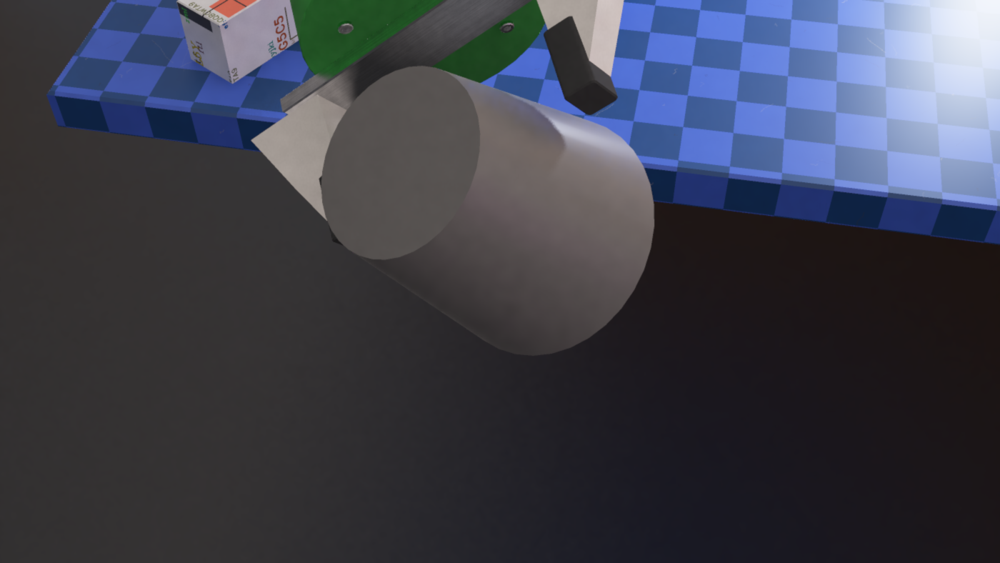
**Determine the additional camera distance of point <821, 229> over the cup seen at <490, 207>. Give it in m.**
Point <821, 229> is 1.575 m farther back.

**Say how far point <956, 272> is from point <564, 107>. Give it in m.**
Roughly 1.272 m in a straight line.

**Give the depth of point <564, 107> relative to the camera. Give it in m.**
Point <564, 107> sits about 0.750 m away.

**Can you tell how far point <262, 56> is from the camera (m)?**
About 0.777 m.

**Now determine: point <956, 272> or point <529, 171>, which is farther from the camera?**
Point <956, 272>.

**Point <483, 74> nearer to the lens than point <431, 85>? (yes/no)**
No.

